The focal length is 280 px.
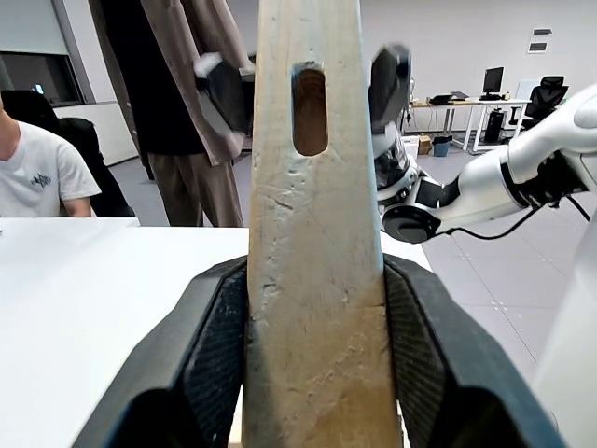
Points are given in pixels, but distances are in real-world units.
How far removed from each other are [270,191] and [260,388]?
0.184 ft

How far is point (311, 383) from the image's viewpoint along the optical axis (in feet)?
0.244

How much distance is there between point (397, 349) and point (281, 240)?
0.043 m

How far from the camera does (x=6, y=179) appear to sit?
861 mm

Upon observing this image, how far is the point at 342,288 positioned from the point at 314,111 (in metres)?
0.067

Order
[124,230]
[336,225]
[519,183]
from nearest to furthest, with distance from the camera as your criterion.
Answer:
[336,225]
[519,183]
[124,230]

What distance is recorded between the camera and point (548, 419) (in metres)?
0.045

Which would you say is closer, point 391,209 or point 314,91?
point 314,91

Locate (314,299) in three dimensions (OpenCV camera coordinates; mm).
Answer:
(2, 16, 80)

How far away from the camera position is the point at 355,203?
0.085 meters

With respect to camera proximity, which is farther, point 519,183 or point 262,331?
point 519,183

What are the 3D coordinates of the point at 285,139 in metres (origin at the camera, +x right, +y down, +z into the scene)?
(-0.007, -0.033, 0.092)

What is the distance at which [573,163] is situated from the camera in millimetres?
258

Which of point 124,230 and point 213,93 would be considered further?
point 124,230

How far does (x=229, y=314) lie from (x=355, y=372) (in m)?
0.037

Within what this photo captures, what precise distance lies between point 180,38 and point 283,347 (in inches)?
40.56

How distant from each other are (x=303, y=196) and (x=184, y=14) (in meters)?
1.031

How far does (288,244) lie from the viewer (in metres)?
0.083

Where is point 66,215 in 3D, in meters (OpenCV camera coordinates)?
(-0.818, -0.092, 0.965)

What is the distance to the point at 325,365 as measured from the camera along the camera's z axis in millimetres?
76

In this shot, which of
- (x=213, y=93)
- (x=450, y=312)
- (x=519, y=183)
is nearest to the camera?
(x=450, y=312)

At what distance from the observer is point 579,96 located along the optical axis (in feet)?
0.817

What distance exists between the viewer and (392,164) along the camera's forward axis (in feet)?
1.074
